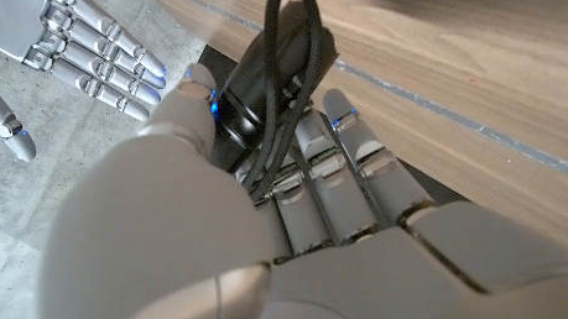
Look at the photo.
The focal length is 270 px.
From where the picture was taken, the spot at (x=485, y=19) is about 157 millimeters away.
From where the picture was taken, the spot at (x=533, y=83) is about 173 millimeters away.
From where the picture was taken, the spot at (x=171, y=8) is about 701 millimeters away.
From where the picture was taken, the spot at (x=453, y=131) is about 290 millimeters away.
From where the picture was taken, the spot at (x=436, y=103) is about 265 millimeters away.
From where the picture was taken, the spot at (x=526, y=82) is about 176 millimeters away.
